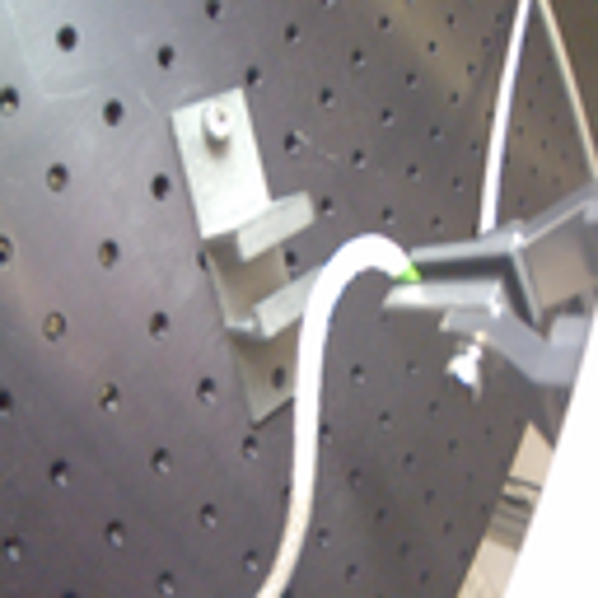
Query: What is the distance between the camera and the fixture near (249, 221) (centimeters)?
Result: The camera is separated from the fixture near (249, 221) by 14.4 cm.
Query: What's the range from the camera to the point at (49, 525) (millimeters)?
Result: The range from the camera to the point at (49, 525) is 134 mm.
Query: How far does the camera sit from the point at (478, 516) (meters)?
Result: The z-distance from the camera to the point at (478, 516) is 0.265 m.
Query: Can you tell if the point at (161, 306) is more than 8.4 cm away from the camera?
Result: yes
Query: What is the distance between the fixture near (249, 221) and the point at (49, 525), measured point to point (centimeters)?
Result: The straight-line distance between the fixture near (249, 221) and the point at (49, 525) is 9.5 cm.
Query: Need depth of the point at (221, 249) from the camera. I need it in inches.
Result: The point at (221, 249) appears at a camera distance of 6.5 in.
